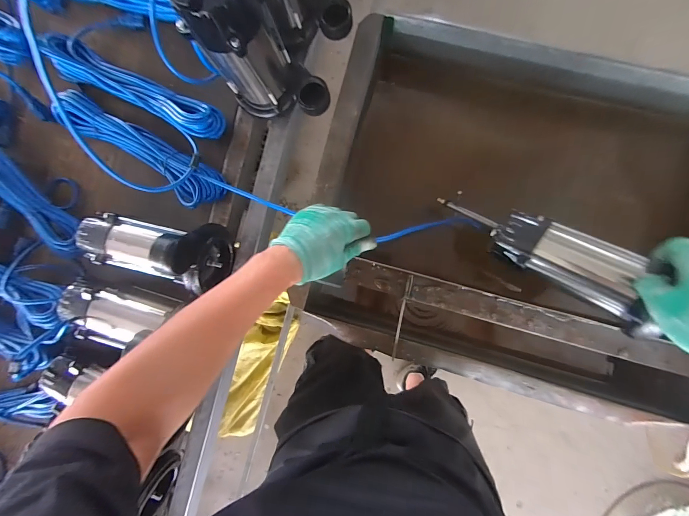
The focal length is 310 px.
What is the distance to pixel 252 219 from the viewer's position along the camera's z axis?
1.823 feet

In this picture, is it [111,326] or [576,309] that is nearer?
[111,326]

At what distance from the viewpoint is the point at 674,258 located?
12.83 inches

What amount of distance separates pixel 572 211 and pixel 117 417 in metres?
0.836

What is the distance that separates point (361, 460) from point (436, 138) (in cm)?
73.1

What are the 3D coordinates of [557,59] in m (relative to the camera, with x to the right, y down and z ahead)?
(0.359, -0.335, 0.515)

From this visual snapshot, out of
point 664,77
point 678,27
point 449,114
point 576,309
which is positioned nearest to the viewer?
point 664,77

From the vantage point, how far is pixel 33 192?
0.533 m

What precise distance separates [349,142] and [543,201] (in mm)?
478

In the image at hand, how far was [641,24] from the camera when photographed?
52.40 inches

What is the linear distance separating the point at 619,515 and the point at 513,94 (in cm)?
165.4

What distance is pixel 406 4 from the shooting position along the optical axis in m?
1.389

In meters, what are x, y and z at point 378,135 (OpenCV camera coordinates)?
(0.090, -0.325, 0.808)

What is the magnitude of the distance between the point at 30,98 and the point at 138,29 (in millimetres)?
236

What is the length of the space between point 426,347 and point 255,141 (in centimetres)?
48.6

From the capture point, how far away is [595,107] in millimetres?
607

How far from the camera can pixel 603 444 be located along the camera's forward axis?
1.176m

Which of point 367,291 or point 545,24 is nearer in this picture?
point 367,291

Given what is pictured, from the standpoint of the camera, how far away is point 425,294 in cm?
53.5

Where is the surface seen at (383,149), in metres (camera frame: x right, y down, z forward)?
(0.104, -0.292, 0.820)

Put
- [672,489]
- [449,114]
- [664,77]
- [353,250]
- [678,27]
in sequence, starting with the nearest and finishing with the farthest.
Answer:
[353,250] < [664,77] < [449,114] < [672,489] < [678,27]

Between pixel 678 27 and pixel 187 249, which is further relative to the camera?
pixel 678 27

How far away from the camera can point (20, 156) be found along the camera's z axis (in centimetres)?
54.7
